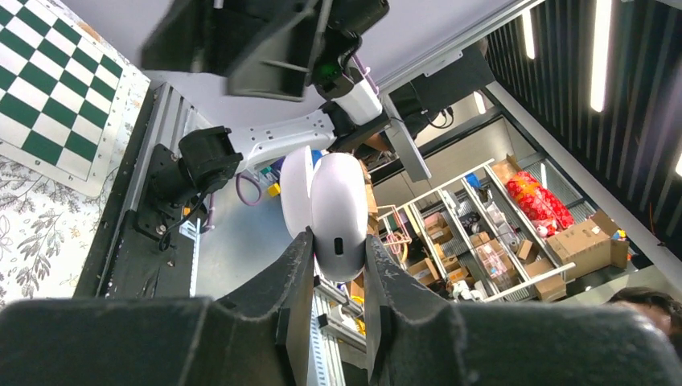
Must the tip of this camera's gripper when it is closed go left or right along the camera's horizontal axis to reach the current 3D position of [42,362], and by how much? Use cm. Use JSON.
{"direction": "left", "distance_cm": 2.4}

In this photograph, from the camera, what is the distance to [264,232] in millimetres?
816

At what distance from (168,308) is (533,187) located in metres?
4.40

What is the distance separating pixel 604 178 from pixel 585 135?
0.52 metres

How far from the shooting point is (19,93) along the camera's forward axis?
0.43 meters

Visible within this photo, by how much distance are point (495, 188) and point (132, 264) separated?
426.2 centimetres

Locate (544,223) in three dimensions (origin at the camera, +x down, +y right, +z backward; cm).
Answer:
(28.0, 213.3, -362.2)

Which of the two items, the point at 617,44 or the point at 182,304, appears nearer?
the point at 182,304

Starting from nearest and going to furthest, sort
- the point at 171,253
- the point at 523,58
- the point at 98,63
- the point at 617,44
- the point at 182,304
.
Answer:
the point at 182,304 < the point at 171,253 < the point at 98,63 < the point at 617,44 < the point at 523,58

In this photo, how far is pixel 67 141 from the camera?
460mm

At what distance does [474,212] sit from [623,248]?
1.45 metres

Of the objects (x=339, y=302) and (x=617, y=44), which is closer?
(x=339, y=302)

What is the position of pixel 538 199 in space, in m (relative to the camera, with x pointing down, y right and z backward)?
(0.035, 2.145, -3.765)

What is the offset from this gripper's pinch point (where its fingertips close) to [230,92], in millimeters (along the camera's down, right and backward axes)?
(-81, -65, -58)

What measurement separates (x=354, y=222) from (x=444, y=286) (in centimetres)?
400.5

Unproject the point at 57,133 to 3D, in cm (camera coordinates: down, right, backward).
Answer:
(-8.3, -37.7, -45.2)

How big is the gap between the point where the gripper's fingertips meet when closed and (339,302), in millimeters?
870

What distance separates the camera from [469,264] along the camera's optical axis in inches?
152.84

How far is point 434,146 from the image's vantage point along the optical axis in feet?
15.88

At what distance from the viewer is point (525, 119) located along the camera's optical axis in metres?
4.52

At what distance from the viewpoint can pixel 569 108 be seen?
377.6 cm

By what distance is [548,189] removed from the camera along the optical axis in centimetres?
412.6

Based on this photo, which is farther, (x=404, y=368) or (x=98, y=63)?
(x=98, y=63)

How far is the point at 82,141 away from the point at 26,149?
0.264 feet

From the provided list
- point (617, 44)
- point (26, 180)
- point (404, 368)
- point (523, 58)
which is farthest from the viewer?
point (523, 58)

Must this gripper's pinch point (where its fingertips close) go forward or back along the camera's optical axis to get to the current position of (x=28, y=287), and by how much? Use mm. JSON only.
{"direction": "forward", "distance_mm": 191}

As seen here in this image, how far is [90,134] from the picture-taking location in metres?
0.50
